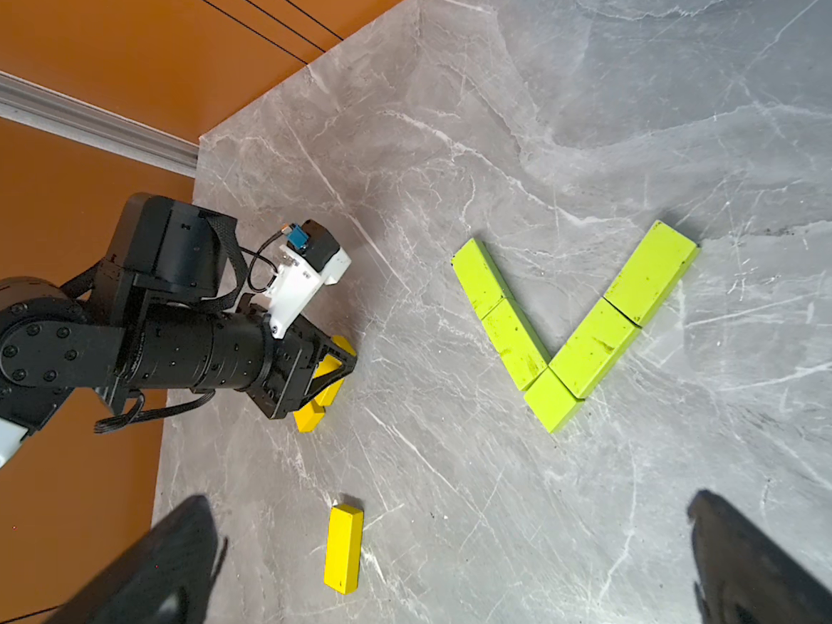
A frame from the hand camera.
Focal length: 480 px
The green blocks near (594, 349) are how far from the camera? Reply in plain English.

The range from the camera to the green blocks near (594, 349) is 32.5 centimetres.

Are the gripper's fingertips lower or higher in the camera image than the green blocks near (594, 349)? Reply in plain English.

The gripper's fingertips are lower in the camera image.

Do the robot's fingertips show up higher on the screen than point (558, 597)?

Yes.

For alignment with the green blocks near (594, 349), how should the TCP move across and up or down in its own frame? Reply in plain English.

The in-plane displacement from the gripper axis to the green blocks near (594, 349) amounts to 9.3 centimetres to the right and 11.4 centimetres down.

